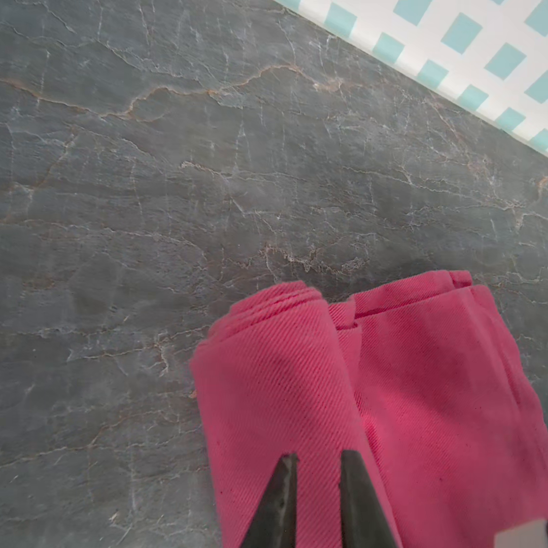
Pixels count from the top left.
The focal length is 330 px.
the cloth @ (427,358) camera depth = 237mm
TCP lateral offset to the cloth = 77mm to the right
